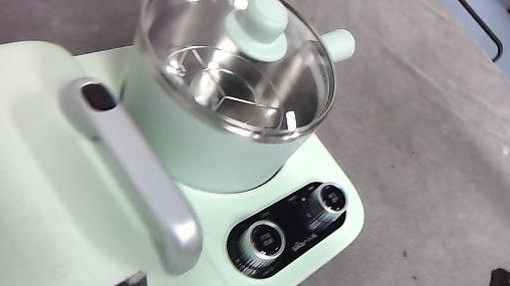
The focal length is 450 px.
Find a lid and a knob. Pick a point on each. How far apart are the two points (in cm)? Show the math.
Lid: pixel (230, 50), depth ≈ 35.2 cm
Knob: pixel (262, 245), depth ≈ 35.4 cm
Difference in the image plane ≈ 15.3 cm
Depth difference = 35.4 - 35.2 = 0.2 cm
Distance = sqrt(difference in the image plane^2 + depth difference^2) = sqrt(15.3^2 + 0.2^2) = 15.3 cm
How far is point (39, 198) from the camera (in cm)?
28.0
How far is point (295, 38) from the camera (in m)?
0.39
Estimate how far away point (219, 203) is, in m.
0.38
